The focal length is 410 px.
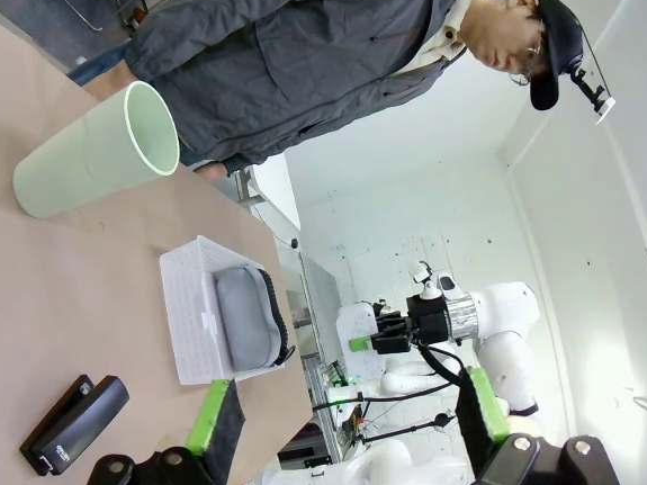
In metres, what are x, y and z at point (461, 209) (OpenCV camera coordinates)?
(1.286, -0.310, 3.646)

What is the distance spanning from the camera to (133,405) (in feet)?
1.35

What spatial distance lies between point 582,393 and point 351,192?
278.8cm

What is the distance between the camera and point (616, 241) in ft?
6.70

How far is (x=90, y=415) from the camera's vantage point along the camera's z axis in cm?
28.4

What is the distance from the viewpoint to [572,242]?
261.8 centimetres

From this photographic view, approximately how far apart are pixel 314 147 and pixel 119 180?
3.13 metres

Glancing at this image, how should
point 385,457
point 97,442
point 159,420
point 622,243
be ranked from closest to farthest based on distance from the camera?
point 97,442 → point 159,420 → point 385,457 → point 622,243

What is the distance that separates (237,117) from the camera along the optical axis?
2.264ft

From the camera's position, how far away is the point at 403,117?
3.05m

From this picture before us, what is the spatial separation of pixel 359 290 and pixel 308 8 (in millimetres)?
3234

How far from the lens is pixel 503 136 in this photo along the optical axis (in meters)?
3.35

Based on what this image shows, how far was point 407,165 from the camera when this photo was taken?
3746mm

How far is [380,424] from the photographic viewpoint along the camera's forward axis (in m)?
3.07

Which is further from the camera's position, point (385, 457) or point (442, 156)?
point (442, 156)

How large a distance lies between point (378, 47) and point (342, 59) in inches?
2.52

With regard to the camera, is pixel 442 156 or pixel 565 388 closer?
pixel 565 388

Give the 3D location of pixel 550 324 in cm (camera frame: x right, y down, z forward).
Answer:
(199.6, 70.1, 314.8)

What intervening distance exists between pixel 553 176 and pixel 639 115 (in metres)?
1.16

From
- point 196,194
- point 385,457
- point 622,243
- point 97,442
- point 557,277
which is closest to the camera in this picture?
point 97,442

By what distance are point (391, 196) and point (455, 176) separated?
0.65m

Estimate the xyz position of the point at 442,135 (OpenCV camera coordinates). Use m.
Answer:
(1.014, -0.916, 3.304)

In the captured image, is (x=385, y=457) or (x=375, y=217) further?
(x=375, y=217)
